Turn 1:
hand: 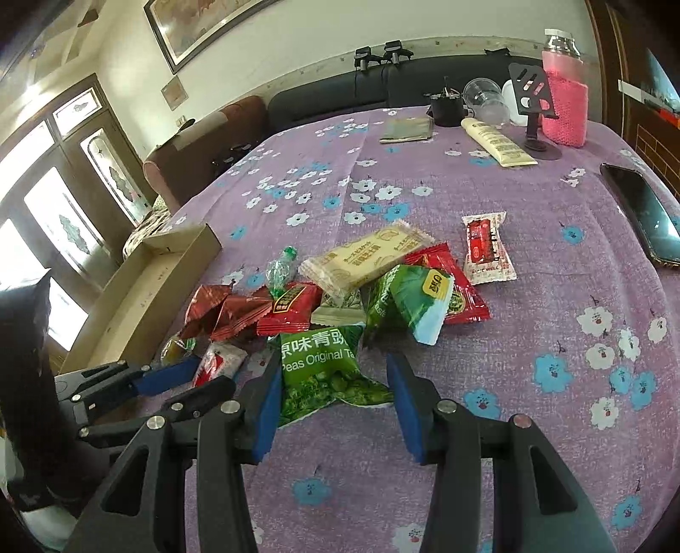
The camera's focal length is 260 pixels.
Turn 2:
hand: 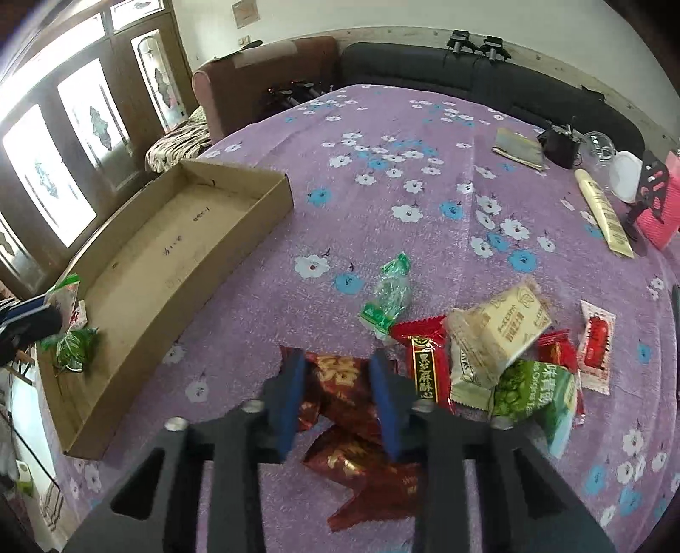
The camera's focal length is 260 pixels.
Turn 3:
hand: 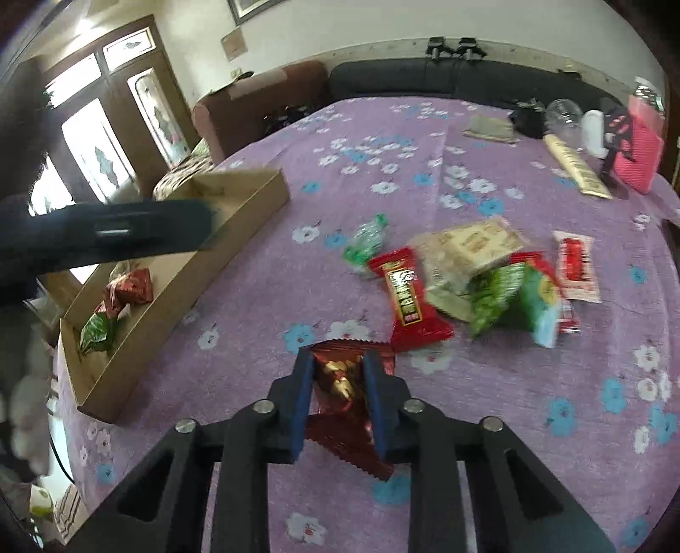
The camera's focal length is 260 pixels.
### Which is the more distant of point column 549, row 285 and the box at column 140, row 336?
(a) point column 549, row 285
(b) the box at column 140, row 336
(b)

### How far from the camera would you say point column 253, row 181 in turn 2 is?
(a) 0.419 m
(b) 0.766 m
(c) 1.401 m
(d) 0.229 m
(d)

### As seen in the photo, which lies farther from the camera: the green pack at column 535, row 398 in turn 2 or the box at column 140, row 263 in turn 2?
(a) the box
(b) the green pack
(a)

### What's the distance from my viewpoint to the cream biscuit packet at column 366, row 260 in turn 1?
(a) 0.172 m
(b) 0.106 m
(a)

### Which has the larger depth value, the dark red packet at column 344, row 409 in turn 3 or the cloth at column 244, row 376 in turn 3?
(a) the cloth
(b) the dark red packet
(a)

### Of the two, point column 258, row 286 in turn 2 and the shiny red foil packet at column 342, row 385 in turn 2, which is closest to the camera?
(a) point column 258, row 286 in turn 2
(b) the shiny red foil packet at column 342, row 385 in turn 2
(b)

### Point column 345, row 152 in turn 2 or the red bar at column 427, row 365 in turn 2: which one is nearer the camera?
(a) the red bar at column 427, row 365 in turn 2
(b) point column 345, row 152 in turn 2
(a)

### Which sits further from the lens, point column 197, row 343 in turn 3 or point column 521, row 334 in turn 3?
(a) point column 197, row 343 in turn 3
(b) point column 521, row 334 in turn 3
(a)

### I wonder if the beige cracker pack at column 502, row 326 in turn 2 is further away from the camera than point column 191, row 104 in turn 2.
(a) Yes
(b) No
(b)

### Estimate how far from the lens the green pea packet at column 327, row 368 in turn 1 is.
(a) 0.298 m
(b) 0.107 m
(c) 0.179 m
(b)

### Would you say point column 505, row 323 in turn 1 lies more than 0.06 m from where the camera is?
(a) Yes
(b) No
(a)

